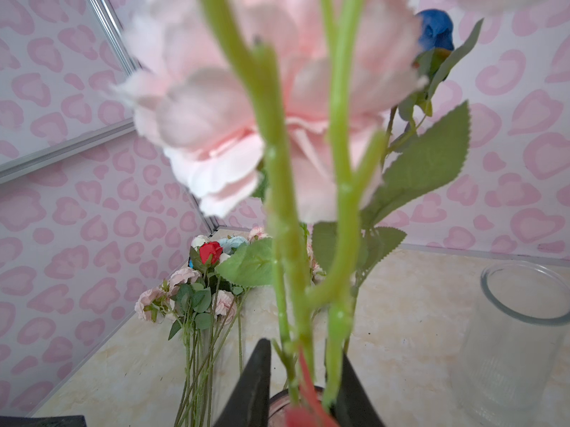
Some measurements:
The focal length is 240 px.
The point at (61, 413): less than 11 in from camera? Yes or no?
No
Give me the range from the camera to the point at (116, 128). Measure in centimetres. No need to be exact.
It's about 65 cm away.
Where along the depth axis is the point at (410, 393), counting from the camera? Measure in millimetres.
Maybe 331 mm.
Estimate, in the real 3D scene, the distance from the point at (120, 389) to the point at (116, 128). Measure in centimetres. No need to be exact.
That's roughly 57 cm.
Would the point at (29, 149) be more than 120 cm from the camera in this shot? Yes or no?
No
